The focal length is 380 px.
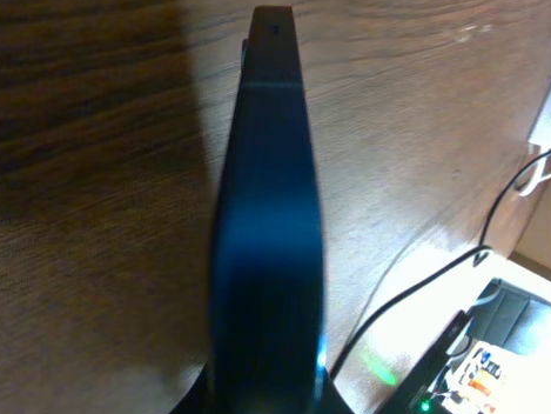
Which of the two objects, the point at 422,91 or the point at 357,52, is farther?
the point at 422,91

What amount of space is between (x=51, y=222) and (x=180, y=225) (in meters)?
0.035

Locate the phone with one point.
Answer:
(268, 229)

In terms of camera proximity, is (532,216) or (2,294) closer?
(2,294)

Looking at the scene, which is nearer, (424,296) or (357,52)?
(357,52)

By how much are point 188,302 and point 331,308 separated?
0.114 meters

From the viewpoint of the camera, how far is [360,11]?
127 millimetres

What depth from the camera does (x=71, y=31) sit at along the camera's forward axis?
7.0cm

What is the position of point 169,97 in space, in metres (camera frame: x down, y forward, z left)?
(-0.026, 0.090, 0.025)

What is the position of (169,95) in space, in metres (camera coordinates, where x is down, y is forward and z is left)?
(-0.026, 0.090, 0.025)

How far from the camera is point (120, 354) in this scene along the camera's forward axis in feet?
0.379

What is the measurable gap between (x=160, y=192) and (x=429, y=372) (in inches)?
22.94

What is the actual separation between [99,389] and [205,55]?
10.2 centimetres

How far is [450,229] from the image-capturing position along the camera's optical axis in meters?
0.340

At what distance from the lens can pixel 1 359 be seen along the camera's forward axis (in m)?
0.089

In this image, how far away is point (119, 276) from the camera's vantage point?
0.102 m

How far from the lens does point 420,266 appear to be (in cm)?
31.6

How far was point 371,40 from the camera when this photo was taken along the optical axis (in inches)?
5.44
